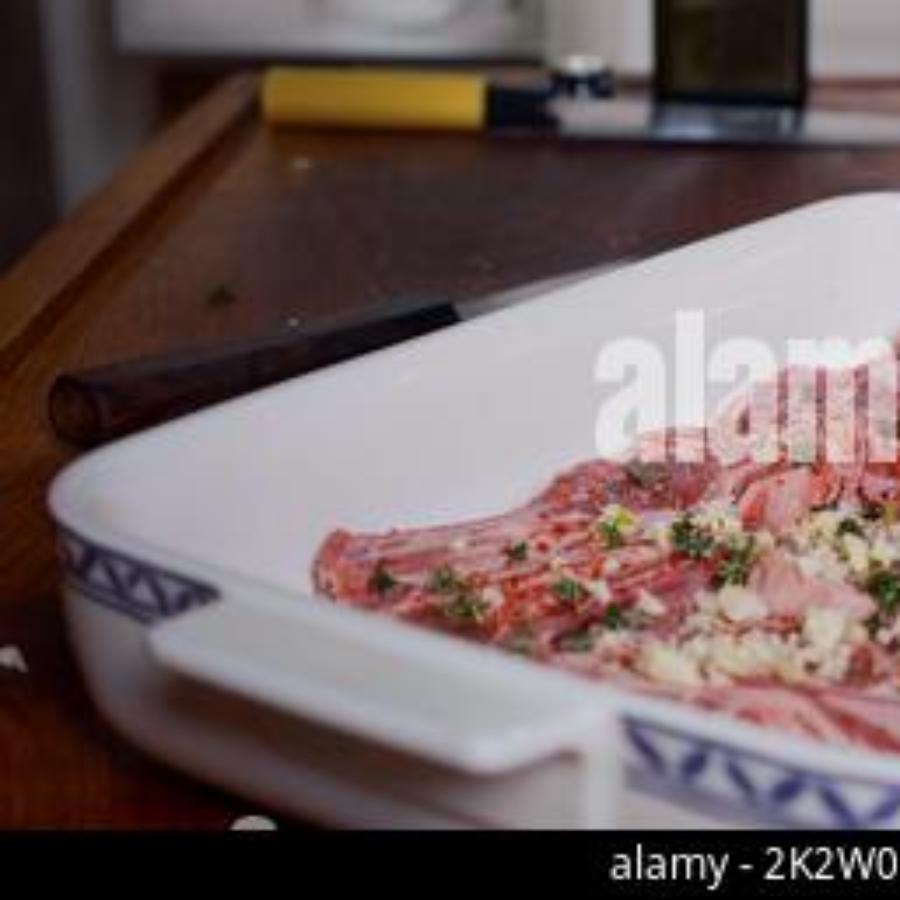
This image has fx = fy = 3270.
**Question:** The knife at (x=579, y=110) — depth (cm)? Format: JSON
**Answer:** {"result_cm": 158}

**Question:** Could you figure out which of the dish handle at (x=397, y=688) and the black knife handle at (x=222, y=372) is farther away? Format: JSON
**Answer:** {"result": "black knife handle"}

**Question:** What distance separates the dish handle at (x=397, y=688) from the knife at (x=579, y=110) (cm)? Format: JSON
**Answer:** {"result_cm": 86}

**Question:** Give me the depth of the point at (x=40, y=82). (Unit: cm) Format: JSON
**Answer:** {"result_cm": 217}

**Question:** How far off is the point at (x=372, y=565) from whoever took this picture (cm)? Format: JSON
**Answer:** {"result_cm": 92}

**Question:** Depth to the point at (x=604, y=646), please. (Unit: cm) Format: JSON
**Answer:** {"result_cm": 87}

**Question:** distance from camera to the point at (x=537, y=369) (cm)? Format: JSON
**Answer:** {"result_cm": 100}

